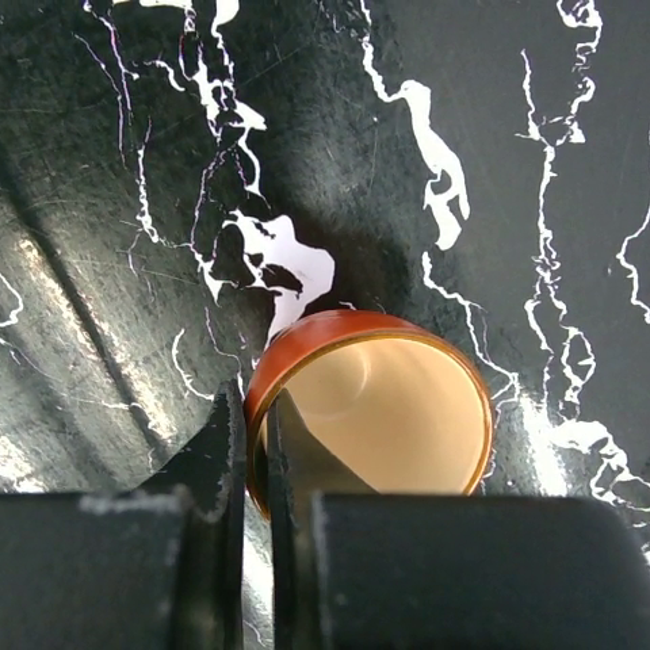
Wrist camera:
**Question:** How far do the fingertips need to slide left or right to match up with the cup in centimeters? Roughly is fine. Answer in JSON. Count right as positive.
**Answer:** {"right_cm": 4}

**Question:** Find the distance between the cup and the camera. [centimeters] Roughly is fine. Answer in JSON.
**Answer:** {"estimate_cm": 17}

